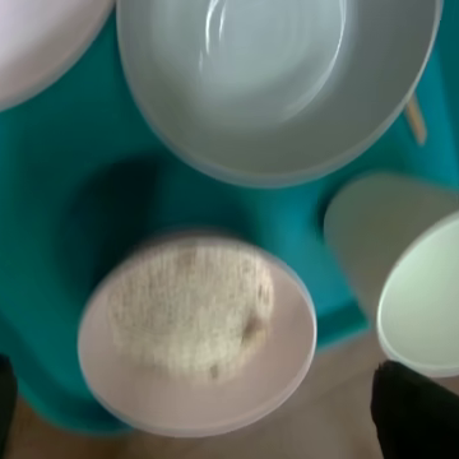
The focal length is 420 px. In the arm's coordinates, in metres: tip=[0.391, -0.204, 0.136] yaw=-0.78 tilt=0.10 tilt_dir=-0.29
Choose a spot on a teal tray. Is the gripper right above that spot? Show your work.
Teal tray: at (12, 198)
Spot straight below the gripper: (171, 190)
Gap right in the image ≈ -0.083 m
Gap up in the image ≈ -0.002 m
Image right, in the arm's axes = (cos(yaw), sin(yaw)) = (cos(-0.78), sin(-0.78)) = (0.711, -0.703)
Image up, in the arm's axes = (-sin(yaw), cos(yaw)) = (0.703, 0.711)
Move = gap right × image right + gap up × image up = -0.083 × (0.711, -0.703) + (-0.002) × (0.703, 0.711) = (-0.060, 0.057) m
New position = tip + move = (0.391, -0.204) + (-0.060, 0.057) = (0.331, -0.147) m
Distance to move = √((-0.060)² + 0.057²) = 0.083 m
Lined up (within 0.02 m)? 0.083 ≥ 0.02, so no
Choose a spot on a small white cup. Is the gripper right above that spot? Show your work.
Small white cup: at (451, 256)
Spot straight below the gripper: (171, 190)
Gap right in the image ≈ 0.134 m
Gap up in the image ≈ -0.020 m
Image right, in the arm's axes = (cos(yaw), sin(yaw)) = (cos(-0.78), sin(-0.78)) = (0.711, -0.703)
Image up, in the arm's axes = (-sin(yaw), cos(yaw)) = (0.703, 0.711)
Move = gap right × image right + gap up × image up = 0.134 × (0.711, -0.703) + (-0.020) × (0.703, 0.711) = (0.081, -0.108) m
New position = tip + move = (0.391, -0.204) + (0.081, -0.108) = (0.472, -0.312) m
Distance to move = √(0.081² + (-0.108)²) = 0.135 m
Lined up (within 0.02 m)? 0.135 ≥ 0.02, so no
